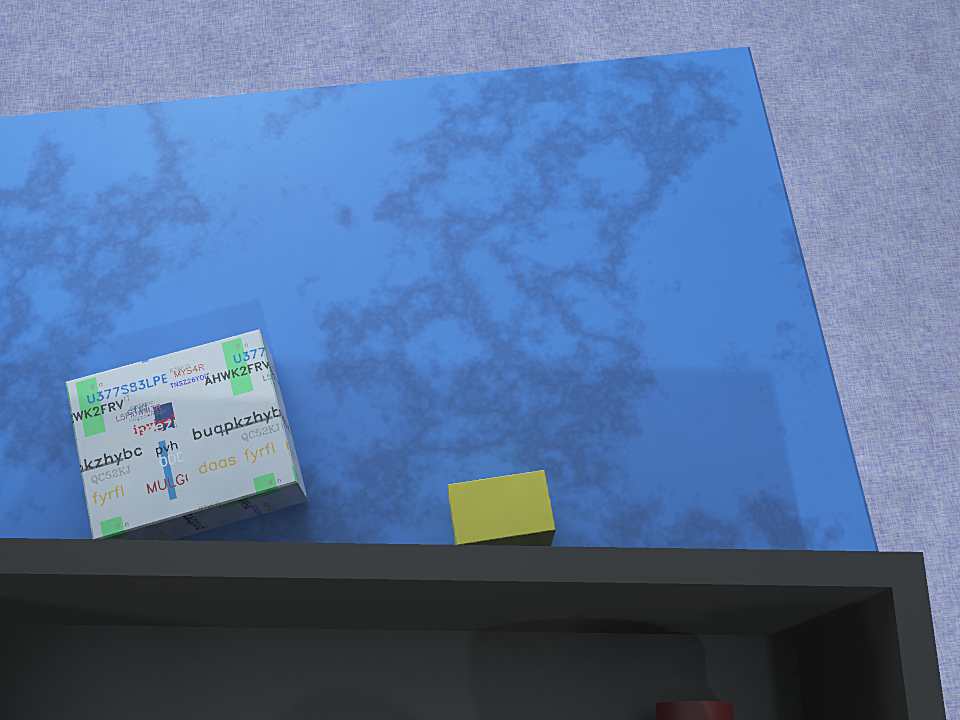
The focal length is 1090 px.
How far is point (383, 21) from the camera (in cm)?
154.3
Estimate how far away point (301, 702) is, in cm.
45.7
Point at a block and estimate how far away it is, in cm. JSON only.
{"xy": [502, 511], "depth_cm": 45.8}
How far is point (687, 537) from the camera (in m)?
0.49
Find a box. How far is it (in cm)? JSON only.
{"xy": [184, 441], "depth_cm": 46.9}
